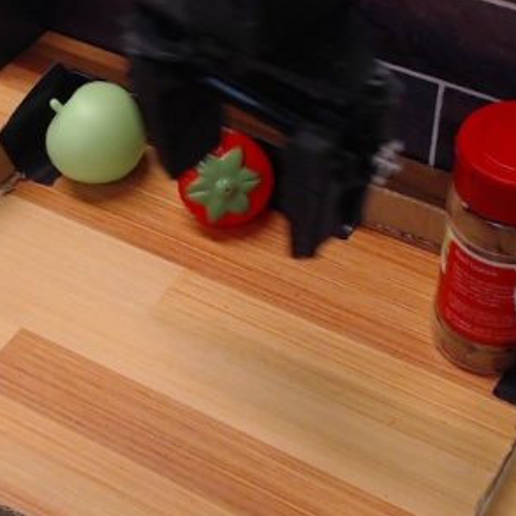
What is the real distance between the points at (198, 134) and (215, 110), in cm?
1.0
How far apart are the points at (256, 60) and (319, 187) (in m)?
0.039
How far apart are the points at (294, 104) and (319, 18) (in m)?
0.025
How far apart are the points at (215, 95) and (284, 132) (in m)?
0.027
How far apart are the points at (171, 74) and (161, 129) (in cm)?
1.9
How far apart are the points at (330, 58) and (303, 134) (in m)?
0.021
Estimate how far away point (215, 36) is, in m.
0.295
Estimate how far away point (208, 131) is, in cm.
35.8
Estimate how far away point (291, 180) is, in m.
0.302
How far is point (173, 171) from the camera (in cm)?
35.4
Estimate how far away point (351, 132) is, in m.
0.290
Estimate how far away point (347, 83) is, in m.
0.280
